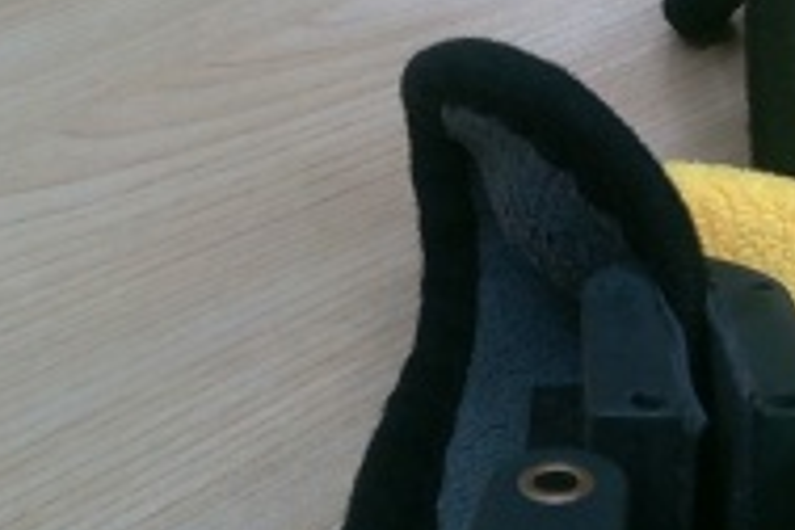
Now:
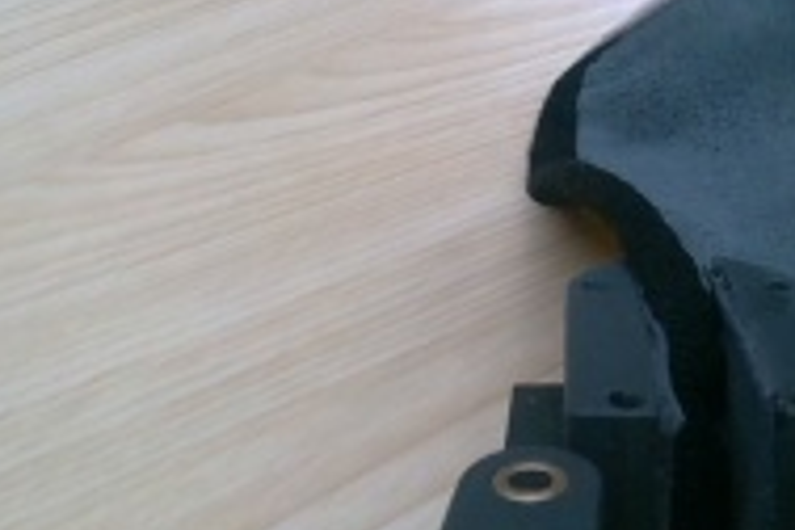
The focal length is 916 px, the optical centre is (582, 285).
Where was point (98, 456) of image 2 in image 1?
out of view
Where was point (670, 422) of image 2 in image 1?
on the gripper
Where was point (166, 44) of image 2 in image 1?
out of view
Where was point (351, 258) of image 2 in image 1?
[108, 379]
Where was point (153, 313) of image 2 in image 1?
out of view
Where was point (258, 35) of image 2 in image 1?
out of view
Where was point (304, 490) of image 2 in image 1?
out of view
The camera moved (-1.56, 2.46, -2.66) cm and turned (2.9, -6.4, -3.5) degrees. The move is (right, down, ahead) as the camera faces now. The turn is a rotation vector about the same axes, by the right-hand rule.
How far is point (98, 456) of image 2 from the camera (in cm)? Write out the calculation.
In image 1: out of view, so can't triangulate
Depth by eye ≈ 16.1 cm
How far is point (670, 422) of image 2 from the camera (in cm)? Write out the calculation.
In image 1: it moves with the camera, so can't triangulate
Depth by eye ≈ 7.9 cm
